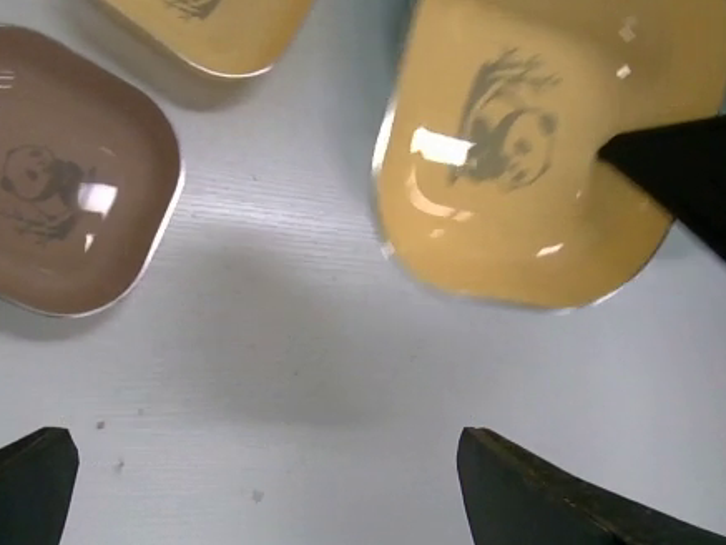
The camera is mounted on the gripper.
In image coordinates, the gripper lies on the following side of the brown-pink plate near x=27, y=171: right.
In the photo, the brown-pink plate near x=27, y=171 appears, relative to the cream plate near x=534, y=62, more to the left.
Looking at the image, the cream plate near x=534, y=62 is positioned relative to the brown-pink plate near x=27, y=171 in this vertical direction: up.
